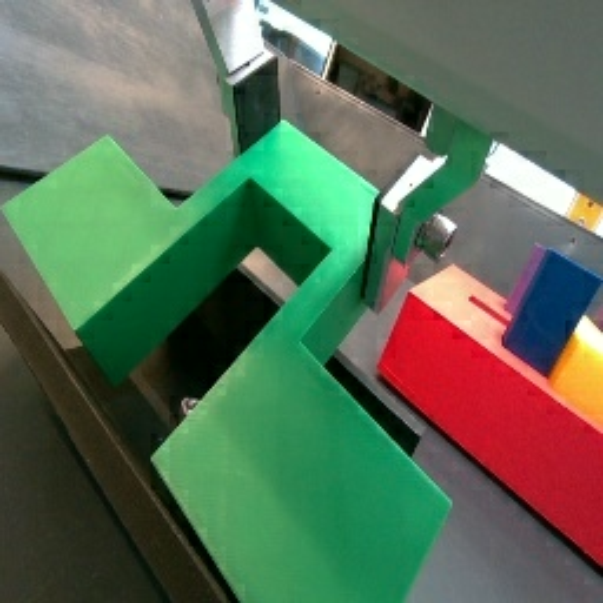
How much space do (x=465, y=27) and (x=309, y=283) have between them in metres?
0.070

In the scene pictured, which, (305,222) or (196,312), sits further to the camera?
(196,312)

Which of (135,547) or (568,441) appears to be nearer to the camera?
(135,547)

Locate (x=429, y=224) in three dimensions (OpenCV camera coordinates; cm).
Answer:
(4.1, -1.7, 11.2)

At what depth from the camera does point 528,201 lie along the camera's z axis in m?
0.475

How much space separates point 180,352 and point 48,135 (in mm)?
177

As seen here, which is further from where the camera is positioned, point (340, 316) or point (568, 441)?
point (568, 441)

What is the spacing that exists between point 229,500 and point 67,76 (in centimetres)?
29.6

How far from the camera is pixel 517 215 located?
480mm

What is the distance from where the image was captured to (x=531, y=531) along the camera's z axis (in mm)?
208

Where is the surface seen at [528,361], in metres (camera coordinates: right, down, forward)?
(0.155, 0.030, 0.241)

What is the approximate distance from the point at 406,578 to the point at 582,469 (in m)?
0.187

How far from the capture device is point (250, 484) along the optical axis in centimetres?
8.9

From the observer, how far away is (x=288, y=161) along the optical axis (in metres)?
0.149

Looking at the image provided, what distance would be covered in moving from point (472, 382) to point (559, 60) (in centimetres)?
20.1

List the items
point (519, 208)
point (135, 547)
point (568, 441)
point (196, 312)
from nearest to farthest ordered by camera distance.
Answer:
point (135, 547), point (196, 312), point (568, 441), point (519, 208)

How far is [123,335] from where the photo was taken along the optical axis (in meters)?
0.129

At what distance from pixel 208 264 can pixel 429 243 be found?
0.084 meters

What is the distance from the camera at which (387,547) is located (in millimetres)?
84

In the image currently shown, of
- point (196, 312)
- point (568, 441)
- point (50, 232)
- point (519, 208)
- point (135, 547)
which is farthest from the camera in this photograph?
point (519, 208)

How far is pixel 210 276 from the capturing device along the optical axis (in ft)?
0.497

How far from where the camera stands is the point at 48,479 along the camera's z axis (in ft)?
0.373

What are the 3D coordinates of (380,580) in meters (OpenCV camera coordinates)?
(0.019, 0.046, 0.081)
